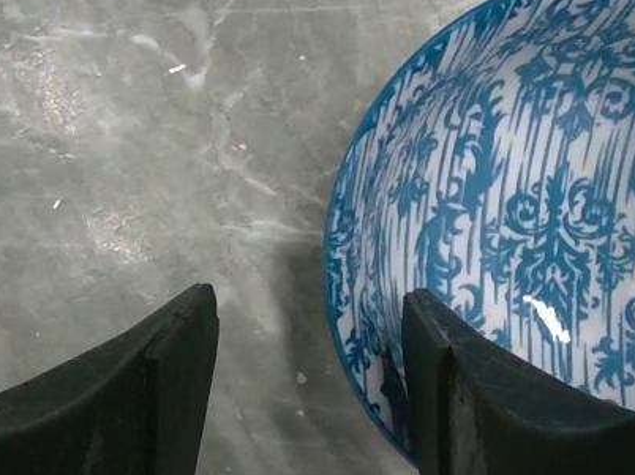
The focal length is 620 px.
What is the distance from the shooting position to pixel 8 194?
187mm

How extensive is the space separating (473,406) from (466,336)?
0.077 feet

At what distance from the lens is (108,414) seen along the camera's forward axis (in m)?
0.08

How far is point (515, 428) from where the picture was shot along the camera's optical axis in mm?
65

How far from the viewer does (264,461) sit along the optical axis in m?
0.19

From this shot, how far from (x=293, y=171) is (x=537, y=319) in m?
0.08

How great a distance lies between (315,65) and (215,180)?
0.145 feet

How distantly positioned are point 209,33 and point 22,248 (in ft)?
0.28

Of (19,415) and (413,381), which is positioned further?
(413,381)

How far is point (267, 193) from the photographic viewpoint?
183mm

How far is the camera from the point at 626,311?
16.8 cm

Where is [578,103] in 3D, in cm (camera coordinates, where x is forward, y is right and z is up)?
(15.7, 6.7, 3.5)

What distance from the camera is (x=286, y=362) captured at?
0.621 feet

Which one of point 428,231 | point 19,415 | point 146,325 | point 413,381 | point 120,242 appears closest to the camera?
point 19,415

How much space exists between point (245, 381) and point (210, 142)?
7.3 cm

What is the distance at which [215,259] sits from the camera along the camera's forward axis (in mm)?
186

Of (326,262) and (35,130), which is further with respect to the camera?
(35,130)

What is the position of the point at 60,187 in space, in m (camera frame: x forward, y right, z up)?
(0.186, -0.076, 0.015)

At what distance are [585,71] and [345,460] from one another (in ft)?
0.43

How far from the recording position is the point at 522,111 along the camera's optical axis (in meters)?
0.16

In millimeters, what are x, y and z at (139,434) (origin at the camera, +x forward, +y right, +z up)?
(96, -27, -30)

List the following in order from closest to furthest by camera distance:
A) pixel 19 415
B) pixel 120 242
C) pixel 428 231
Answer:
pixel 19 415 → pixel 428 231 → pixel 120 242

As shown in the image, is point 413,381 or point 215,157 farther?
point 215,157
